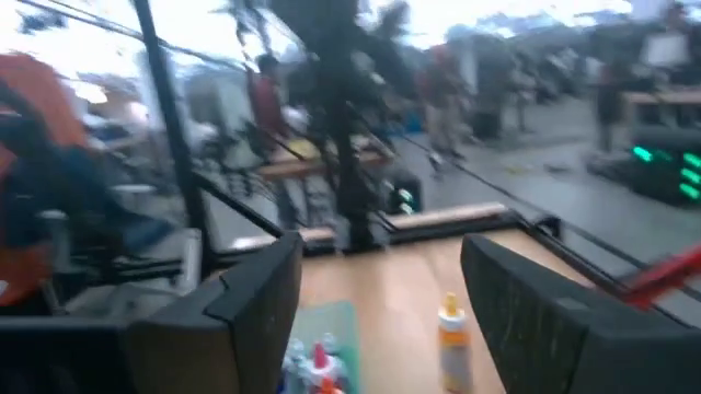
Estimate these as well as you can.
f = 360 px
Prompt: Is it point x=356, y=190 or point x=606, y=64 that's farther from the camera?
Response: point x=606, y=64

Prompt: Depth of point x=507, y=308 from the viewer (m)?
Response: 0.08

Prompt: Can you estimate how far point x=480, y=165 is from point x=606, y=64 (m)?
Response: 1.84

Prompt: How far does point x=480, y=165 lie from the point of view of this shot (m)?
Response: 5.03

